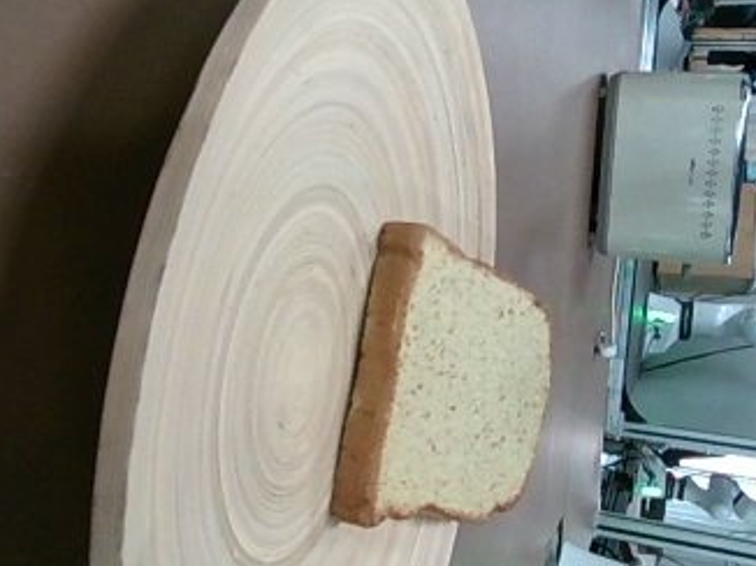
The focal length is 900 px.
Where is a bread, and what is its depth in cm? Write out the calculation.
Location: (448, 395)
Opposite edges: (427, 513), (473, 260)
Span in the image = sqrt((473 - 427)^2 + (513 - 260)^2) = 257 px
Real span ≈ 10.6 cm
Depth = focal length * real span / span in the image = 900 * 10.6 / 257 = 37.1 cm
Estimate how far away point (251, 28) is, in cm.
19.2
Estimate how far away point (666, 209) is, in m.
1.15
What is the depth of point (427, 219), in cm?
38.6
